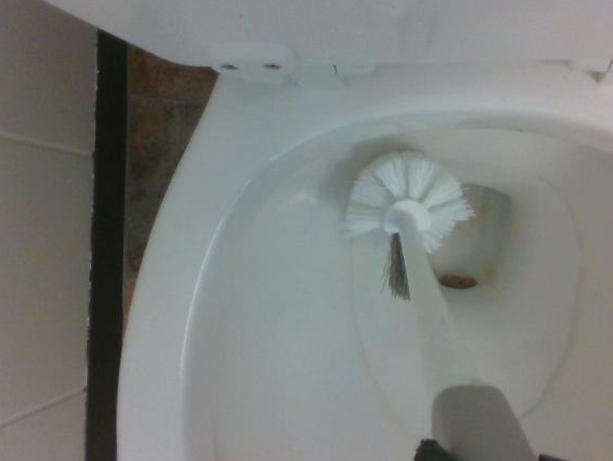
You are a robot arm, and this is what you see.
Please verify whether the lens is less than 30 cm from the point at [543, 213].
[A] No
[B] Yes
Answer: [A]
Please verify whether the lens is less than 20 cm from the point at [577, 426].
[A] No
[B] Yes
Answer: [A]
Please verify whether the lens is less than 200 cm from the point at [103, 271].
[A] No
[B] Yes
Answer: [B]
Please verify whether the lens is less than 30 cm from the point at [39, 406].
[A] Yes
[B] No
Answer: [B]
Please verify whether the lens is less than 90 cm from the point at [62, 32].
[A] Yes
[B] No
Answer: [A]
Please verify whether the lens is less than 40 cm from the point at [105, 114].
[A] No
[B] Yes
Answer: [A]
